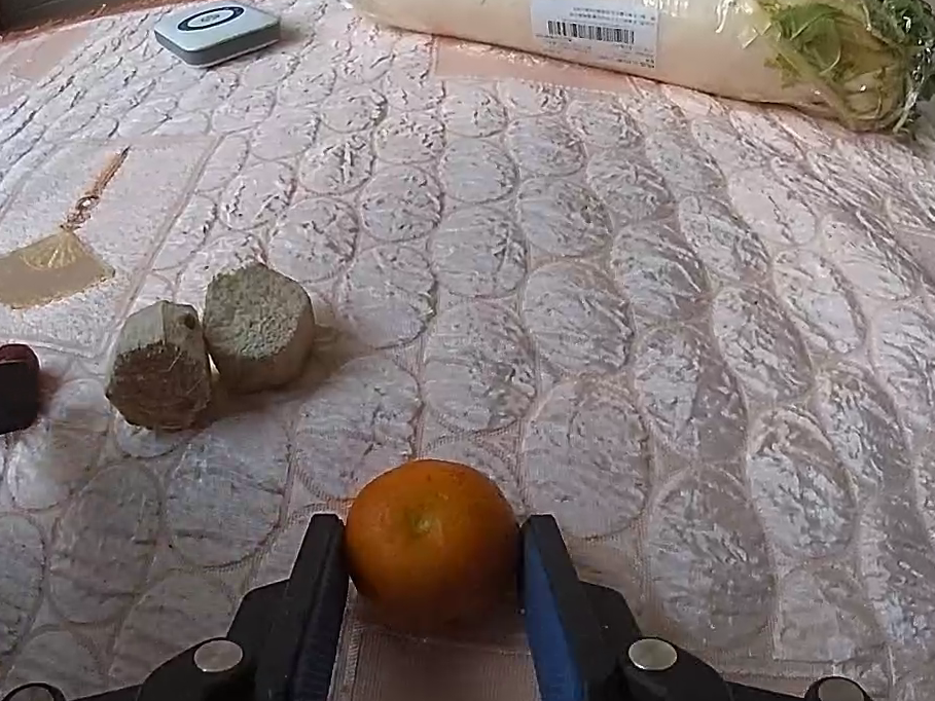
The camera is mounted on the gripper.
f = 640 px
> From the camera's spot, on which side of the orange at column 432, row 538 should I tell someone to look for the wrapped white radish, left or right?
right
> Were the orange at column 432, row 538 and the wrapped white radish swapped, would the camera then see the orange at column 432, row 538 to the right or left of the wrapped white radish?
right
